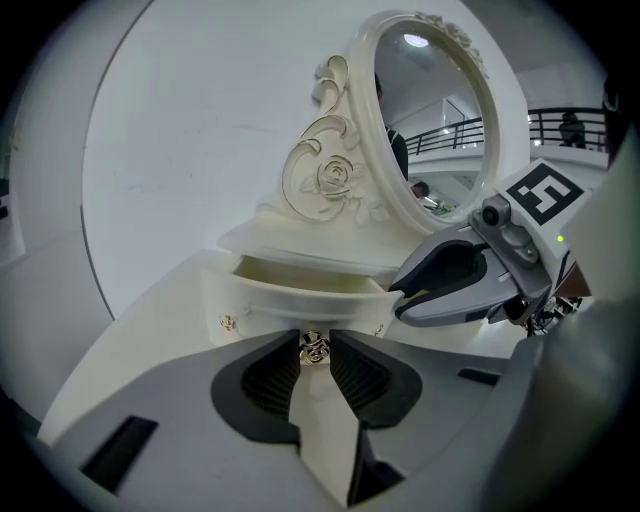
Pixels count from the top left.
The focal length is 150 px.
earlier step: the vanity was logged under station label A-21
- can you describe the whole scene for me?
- a white vanity with an oval mirror and carved rose decoration stands against a white surface, with its drawer pulled open. a grey gripper with black pads is in the foreground, and a second gripper with a black and white marker reaches in from the right. the mirror reflects a bright ceiling light and a dark railing.
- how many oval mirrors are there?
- there's one oval mirror.
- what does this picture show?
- two grey grippers working at a white vanity that has an open drawer and an oval mirror.
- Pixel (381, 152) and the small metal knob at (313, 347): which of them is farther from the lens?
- pixel (381, 152)
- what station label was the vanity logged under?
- station label A-21
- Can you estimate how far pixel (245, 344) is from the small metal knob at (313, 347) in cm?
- 5.5 cm
